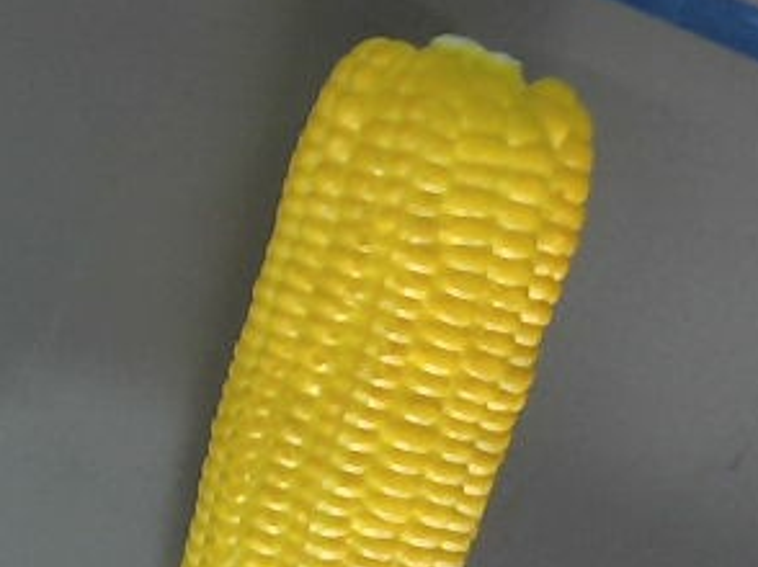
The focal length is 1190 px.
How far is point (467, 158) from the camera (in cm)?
18.8
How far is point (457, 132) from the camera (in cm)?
18.8
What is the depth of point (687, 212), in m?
0.23
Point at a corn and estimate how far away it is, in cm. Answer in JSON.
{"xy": [408, 398], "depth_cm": 19.3}
